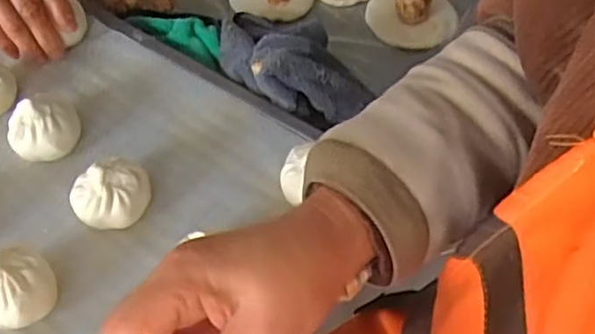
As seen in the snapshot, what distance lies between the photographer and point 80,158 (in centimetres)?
51.0

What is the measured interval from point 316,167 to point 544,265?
122 mm

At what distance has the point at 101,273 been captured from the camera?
17.81 inches

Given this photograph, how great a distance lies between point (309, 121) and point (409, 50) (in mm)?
163

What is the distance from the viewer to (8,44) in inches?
21.54

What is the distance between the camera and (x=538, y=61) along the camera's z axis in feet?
1.06

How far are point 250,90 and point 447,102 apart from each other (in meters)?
0.26

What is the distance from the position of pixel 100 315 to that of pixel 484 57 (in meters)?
0.30

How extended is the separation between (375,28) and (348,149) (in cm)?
38.2

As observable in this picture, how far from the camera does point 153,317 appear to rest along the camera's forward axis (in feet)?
0.84

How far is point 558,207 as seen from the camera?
23.0cm

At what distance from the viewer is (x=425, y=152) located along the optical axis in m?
0.31

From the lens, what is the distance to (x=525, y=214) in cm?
24.6

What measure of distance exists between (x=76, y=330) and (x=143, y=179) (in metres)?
0.11

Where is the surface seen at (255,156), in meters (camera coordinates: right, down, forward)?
(-0.034, -0.008, 0.510)

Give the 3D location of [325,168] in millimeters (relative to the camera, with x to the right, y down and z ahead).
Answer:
(13, 0, 313)

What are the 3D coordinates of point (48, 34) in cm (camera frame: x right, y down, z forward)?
(-22.3, -11.8, 55.3)

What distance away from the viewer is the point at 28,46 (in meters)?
0.55
